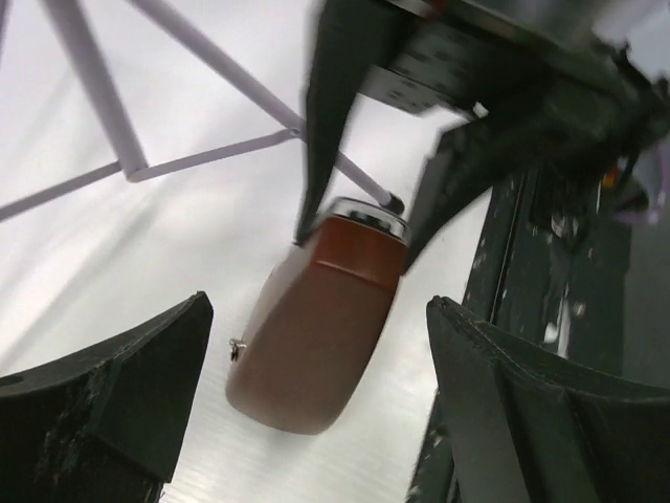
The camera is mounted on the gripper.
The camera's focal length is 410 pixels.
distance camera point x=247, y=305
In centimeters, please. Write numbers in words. thirty-six centimetres
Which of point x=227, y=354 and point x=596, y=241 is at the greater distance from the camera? point x=596, y=241
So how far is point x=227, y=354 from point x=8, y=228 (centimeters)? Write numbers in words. twenty-three centimetres
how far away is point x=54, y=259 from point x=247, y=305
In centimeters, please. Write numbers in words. seventeen centimetres
